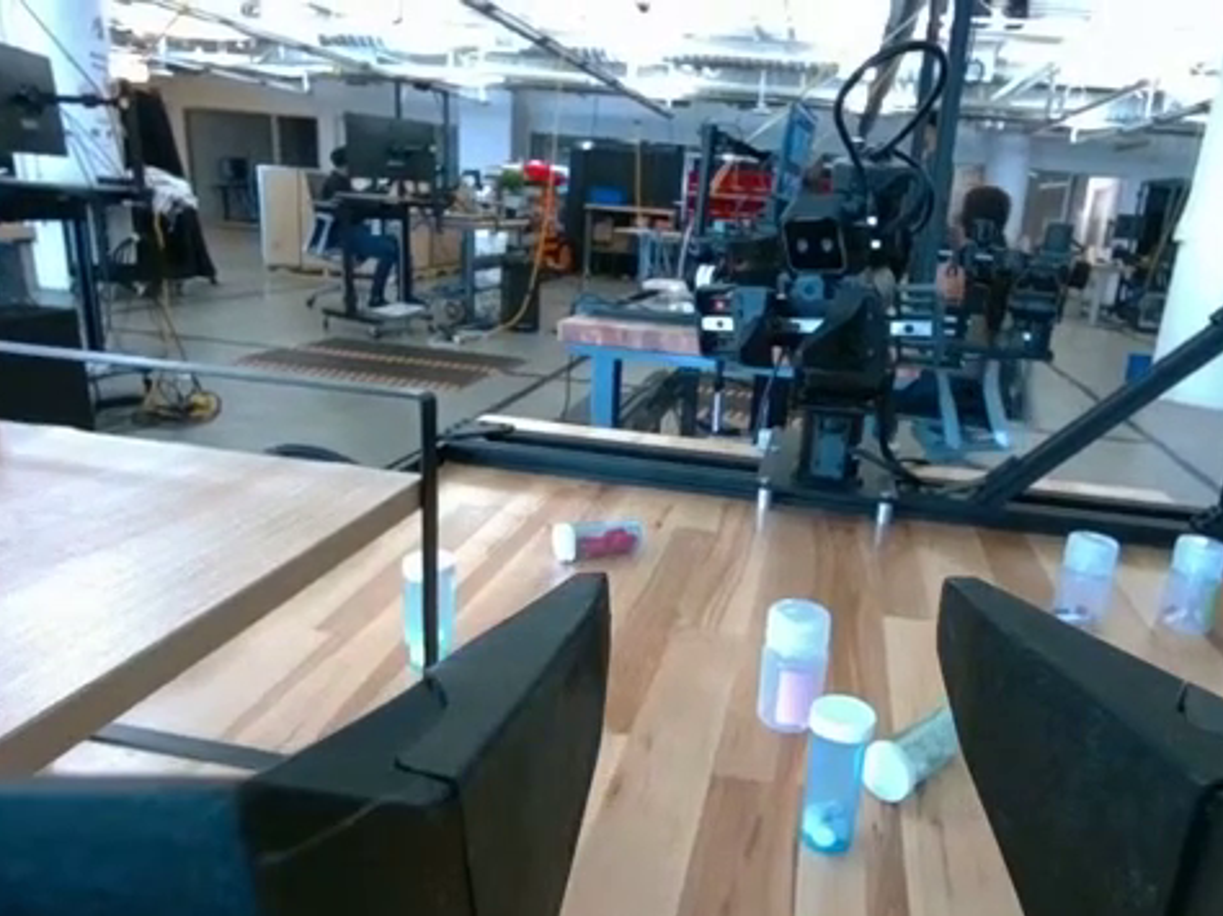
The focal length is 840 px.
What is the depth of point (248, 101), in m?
4.532
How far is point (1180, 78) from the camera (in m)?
4.032
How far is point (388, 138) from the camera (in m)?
4.410
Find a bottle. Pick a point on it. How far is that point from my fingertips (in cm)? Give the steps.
Where the fingertips would meet: at (792, 617), depth ≈ 11.0 cm
Bottle: at (798, 620), depth ≈ 42.0 cm
Ahead = object depth − fingertip depth = 42.0 − 11.0 = 31.0 cm
Right of the fingertips ≈ 3.2 cm
Down from the fingertips ≈ 5.6 cm
Total distance = √(ahead² + right² + down²) = √(31.0² + 3.2² + 5.6²) = 31.7 cm
